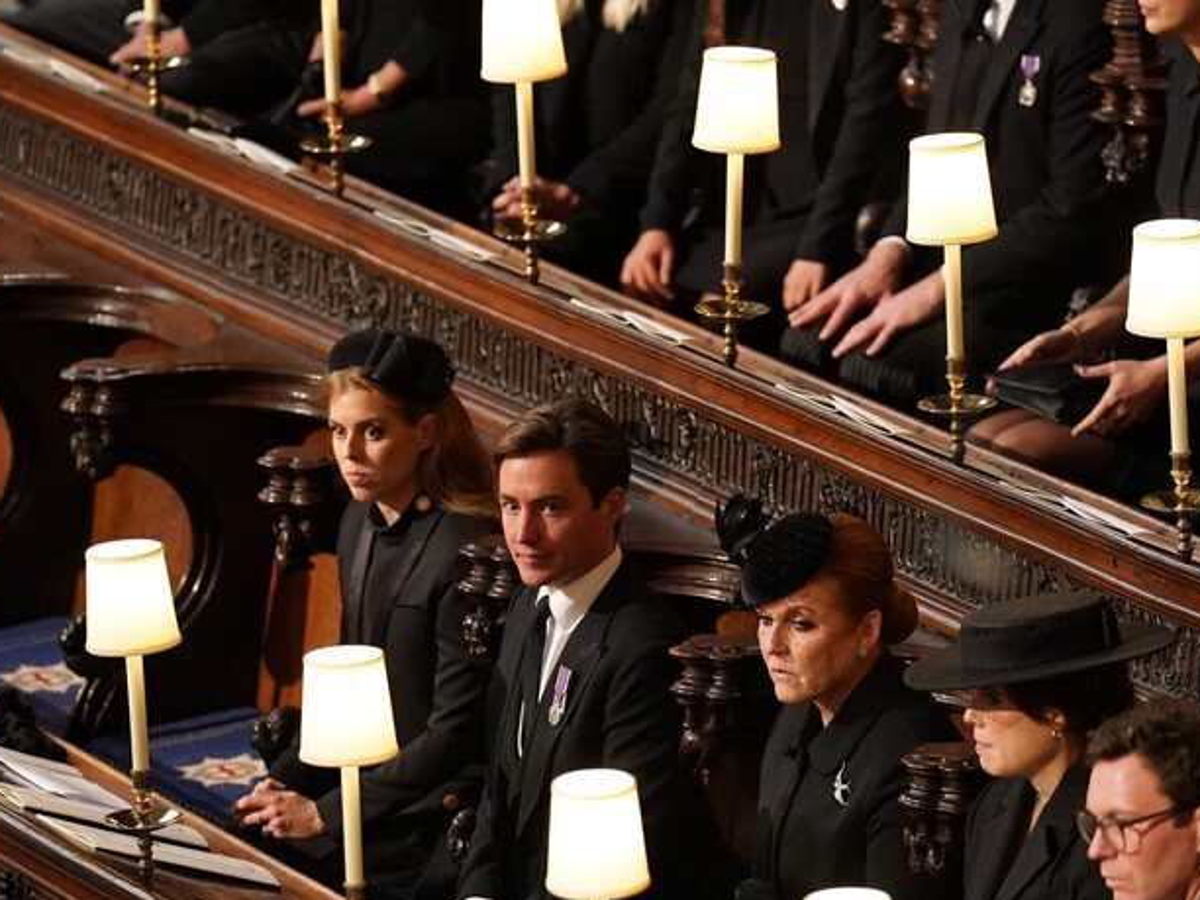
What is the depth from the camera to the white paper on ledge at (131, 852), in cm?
1120.3
